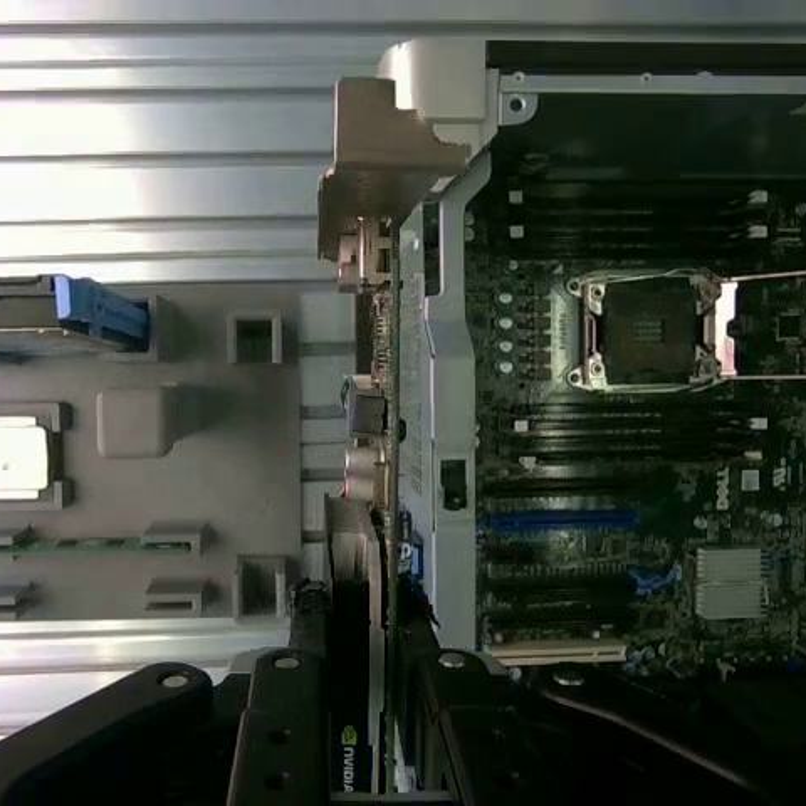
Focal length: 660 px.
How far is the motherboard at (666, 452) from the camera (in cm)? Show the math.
True size: about 30.6 cm
Edge pixels: (666, 182), (666, 674)
Size in the image = 674 - 182 = 492 px
Distance = focal length * true size / size in the image = 660 * 30.6 / 492 = 41.0 cm
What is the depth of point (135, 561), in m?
0.412
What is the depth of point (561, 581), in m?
0.411
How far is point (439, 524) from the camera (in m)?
0.254
